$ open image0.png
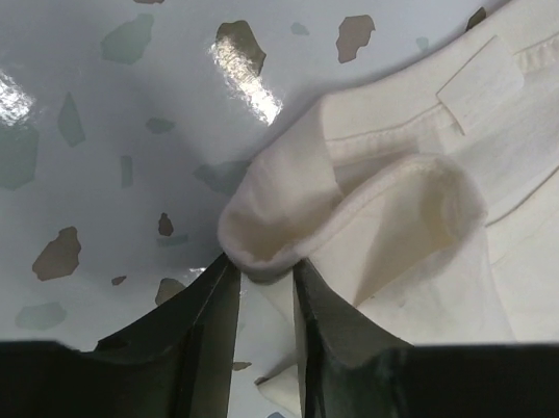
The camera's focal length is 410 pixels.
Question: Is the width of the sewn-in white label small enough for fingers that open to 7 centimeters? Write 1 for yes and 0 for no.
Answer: 1

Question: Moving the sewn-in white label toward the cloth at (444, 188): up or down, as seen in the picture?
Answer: down

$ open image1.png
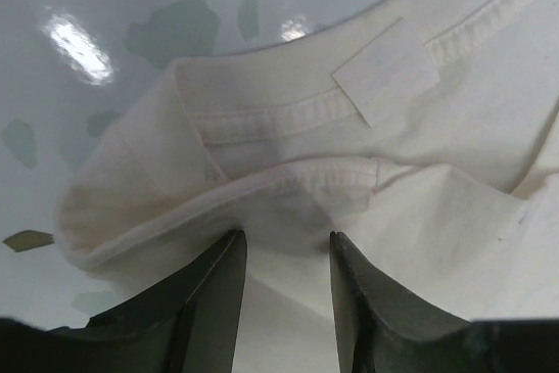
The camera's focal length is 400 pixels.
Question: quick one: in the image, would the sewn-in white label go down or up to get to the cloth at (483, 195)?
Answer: down

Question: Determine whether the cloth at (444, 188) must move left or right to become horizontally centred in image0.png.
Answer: left

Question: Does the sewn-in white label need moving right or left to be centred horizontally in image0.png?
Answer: left

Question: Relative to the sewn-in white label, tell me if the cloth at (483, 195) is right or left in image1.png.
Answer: right

